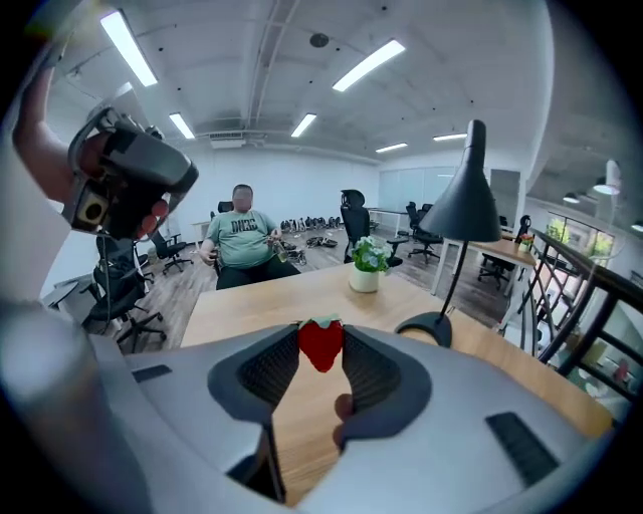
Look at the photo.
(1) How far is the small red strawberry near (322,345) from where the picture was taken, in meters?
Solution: ~0.103 meters
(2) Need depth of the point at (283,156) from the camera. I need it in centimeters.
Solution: ~447.9 centimeters
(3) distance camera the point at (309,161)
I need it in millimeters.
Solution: ~4860 millimeters
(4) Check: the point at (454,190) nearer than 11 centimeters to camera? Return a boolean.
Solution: false
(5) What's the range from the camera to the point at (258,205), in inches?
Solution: ~180.1 inches
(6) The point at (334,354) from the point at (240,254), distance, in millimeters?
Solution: ~1215 millimeters
